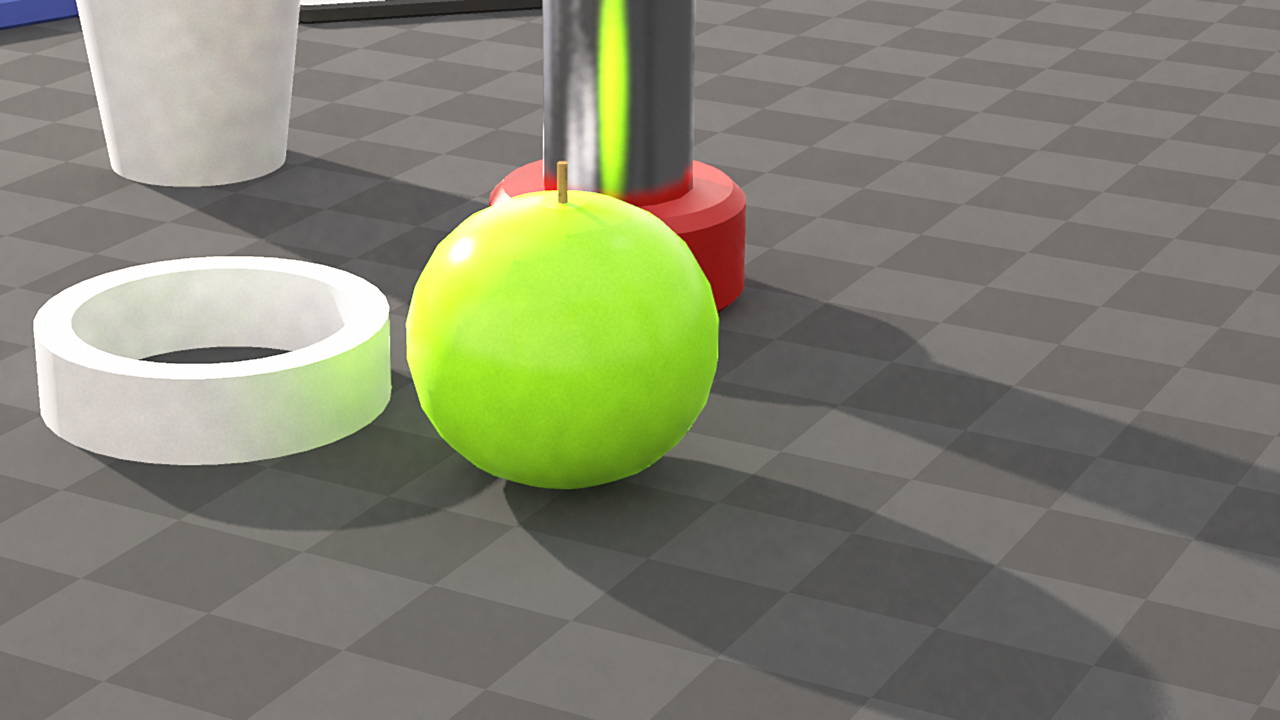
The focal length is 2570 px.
nearer of pixel (741, 703) and pixel (733, 217) = pixel (741, 703)
pixel (437, 235) camera range = 0.837 m
pixel (607, 459) camera range = 0.625 m
lens-to-pixel (653, 163) distance = 0.750 m
estimated depth of pixel (558, 330) = 0.609 m
est. distance pixel (607, 459) to pixel (558, 330) = 0.037 m
